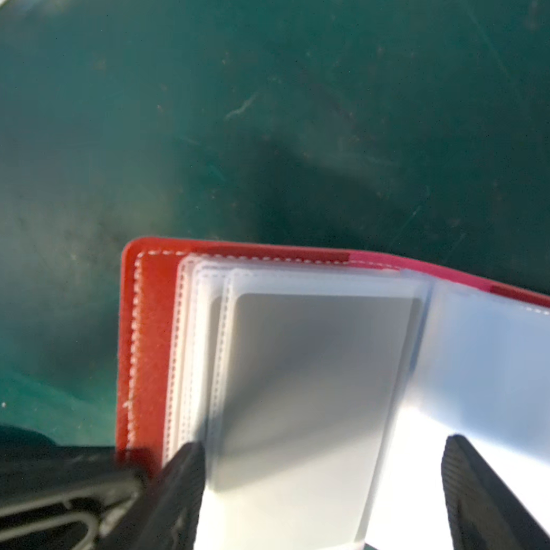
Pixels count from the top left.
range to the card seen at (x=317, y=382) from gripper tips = 0.023 metres
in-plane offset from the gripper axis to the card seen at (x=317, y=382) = 0.003 metres to the left and 0.021 metres up
